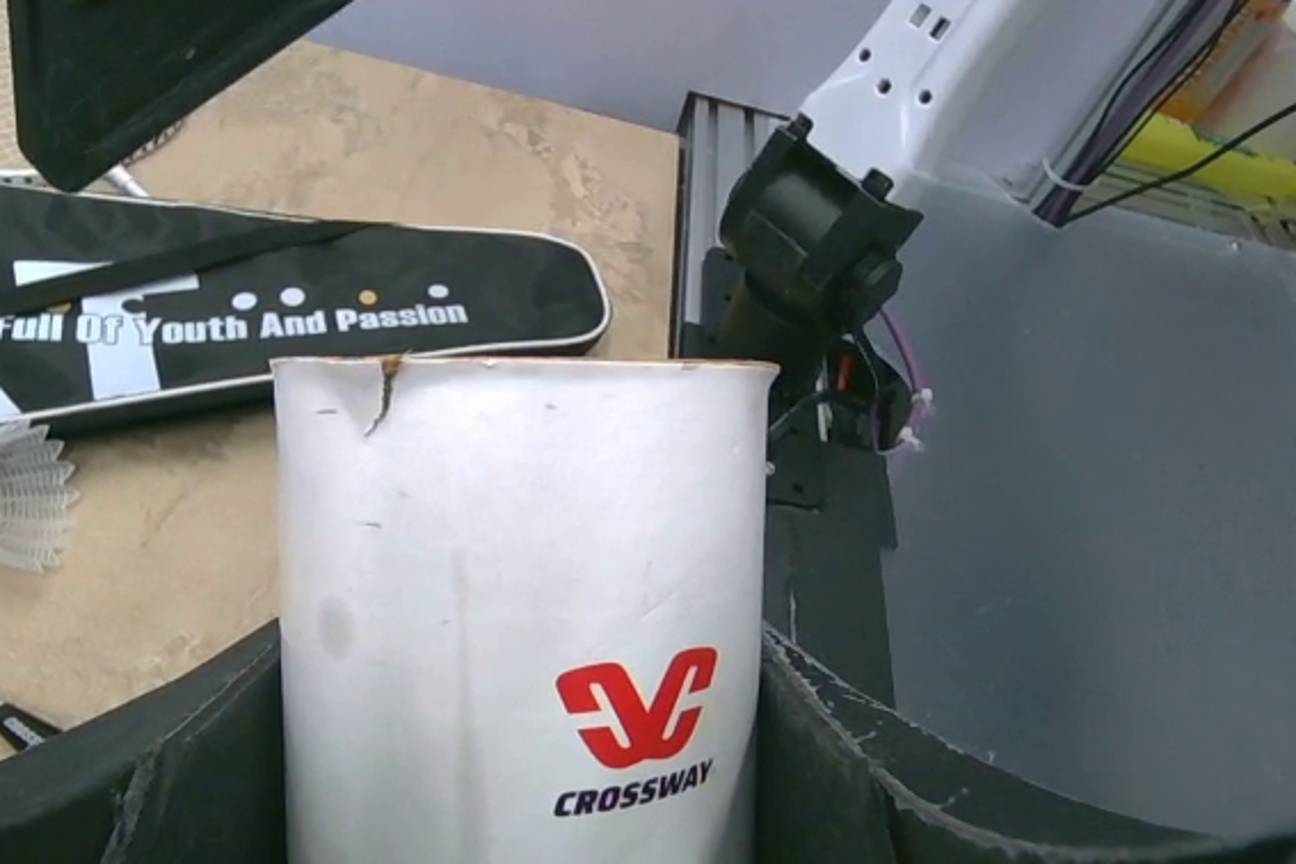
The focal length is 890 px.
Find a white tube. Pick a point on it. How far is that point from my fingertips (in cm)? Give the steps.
Where the fingertips would meet: at (529, 634), depth ≈ 14.8 cm
White tube: at (522, 538), depth ≈ 8.6 cm
Ahead = object depth - fingertip depth = 8.6 - 14.8 = -6.2 cm
Right of the fingertips ≈ 0.3 cm
Down from the fingertips ≈ -1.9 cm
Total distance = √(ahead² + right² + down²) = √((-6.2)² + 0.3² + (-1.9)²) = 6.5 cm
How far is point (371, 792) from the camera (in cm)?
9.2
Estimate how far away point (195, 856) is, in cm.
9.1
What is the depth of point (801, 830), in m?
0.100
